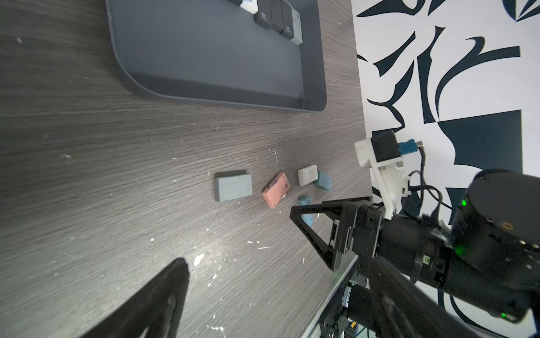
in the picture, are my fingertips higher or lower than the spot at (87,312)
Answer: Higher.
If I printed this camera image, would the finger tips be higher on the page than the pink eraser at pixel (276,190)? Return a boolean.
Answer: False.
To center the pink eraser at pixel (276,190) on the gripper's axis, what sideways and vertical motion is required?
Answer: Right 0.002 metres, then down 0.064 metres.
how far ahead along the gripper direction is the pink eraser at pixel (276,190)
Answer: ~0.158 metres.
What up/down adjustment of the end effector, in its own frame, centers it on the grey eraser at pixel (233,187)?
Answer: Down 0.033 metres.
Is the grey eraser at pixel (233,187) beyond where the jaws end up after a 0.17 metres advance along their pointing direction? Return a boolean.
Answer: False
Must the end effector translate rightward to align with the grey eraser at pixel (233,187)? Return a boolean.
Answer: False
